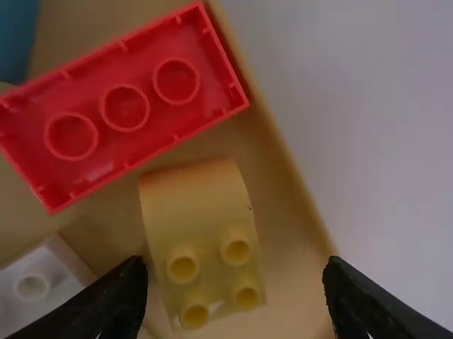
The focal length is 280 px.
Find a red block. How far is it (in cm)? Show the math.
Position in the image: (79, 126)
Edge pixels: (11, 162), (226, 55)
Span in pixels = √((226 − 11)² + (162 − 55)²) = 240 px
Physical span ≈ 6.5 cm
Depth = focal length × physical span ÷ span in pixels = 280 × 6.5 ÷ 240 = 7.6 cm
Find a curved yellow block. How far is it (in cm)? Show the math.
Position in the image: (197, 211)
Edge pixels: (187, 165), (219, 317)
Span in pixels = √((219 − 187)² + (317 − 165)²) = 155 px
Physical span ≈ 4.9 cm
Depth = focal length × physical span ÷ span in pixels = 280 × 4.9 ÷ 155 = 8.9 cm
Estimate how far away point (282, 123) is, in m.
0.101
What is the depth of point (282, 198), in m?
0.106
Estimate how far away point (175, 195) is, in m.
0.083
